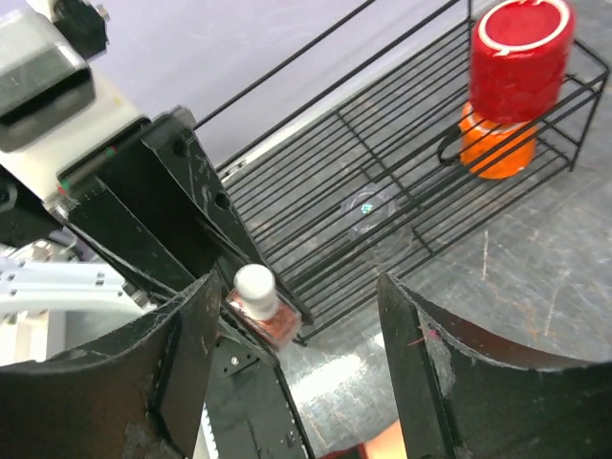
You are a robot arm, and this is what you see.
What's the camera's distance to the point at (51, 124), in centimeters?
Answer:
I'd estimate 15.1 centimeters.
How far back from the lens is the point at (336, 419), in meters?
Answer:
I'd estimate 0.462 meters.
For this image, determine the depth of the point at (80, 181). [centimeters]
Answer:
That's 16.0 centimeters.
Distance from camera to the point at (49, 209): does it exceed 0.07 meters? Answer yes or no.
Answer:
Yes
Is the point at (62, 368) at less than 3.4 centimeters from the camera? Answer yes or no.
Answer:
No
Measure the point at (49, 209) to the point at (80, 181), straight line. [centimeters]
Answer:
Estimated: 1.8 centimeters.
